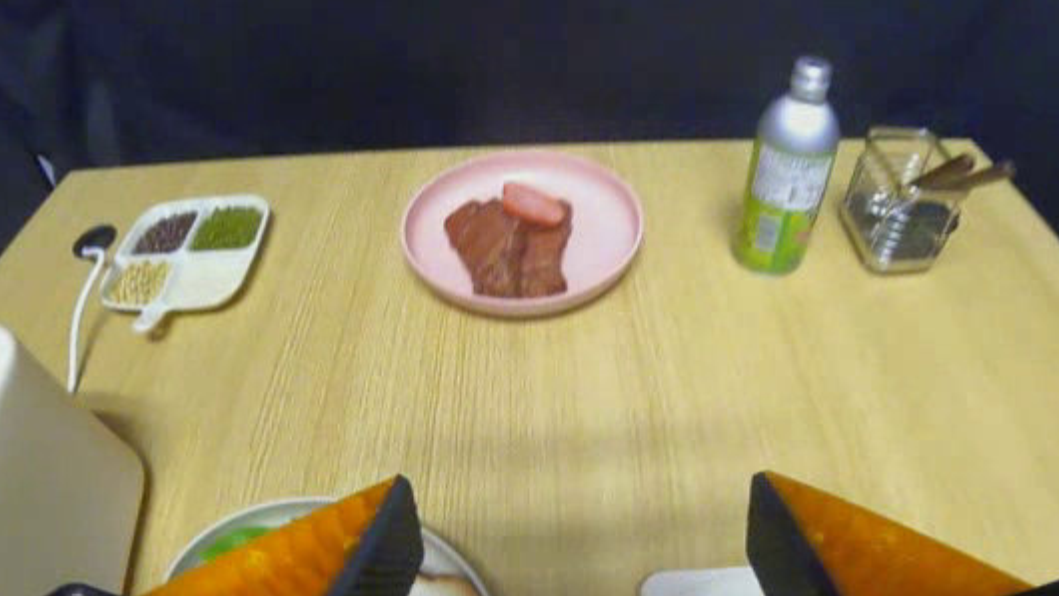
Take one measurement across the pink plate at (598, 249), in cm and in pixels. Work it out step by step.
Physical size ≈ 20.4 cm
Edges: (400, 234), (642, 234)
Size in the image = 642 - 400 = 242 px
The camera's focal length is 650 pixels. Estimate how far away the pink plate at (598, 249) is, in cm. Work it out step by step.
Distance = focal length · physical size / size in the image = 650 · 20.4 / 242 = 54.8 cm
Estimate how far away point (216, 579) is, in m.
0.09
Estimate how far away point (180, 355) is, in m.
0.43
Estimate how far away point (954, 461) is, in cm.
36.4
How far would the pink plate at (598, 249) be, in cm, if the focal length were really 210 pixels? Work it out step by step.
Distance = focal length · physical size / size in the image = 210 · 20.4 / 242 = 17.7 cm
